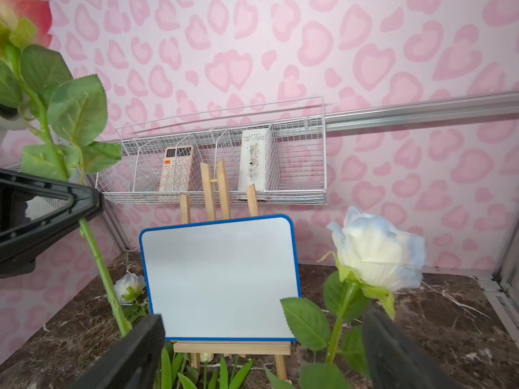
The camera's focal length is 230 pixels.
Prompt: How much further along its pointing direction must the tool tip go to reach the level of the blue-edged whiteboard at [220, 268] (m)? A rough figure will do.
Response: ~0.25 m.

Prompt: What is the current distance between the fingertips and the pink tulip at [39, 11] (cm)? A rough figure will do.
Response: ~27 cm.

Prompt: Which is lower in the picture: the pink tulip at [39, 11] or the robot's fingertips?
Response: The robot's fingertips.

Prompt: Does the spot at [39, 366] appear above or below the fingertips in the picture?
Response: Below.

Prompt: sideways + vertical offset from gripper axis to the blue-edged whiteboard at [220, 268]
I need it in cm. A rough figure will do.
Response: Left 7 cm; down 20 cm.

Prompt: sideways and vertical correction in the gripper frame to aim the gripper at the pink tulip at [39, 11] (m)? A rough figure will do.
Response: Left 0.17 m; up 0.13 m.

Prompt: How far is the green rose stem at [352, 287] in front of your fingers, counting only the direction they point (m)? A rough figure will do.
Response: ~0.07 m.

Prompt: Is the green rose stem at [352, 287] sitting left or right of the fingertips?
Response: Right.

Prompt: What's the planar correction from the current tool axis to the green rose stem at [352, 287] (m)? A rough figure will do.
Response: Right 0.07 m; down 0.05 m.

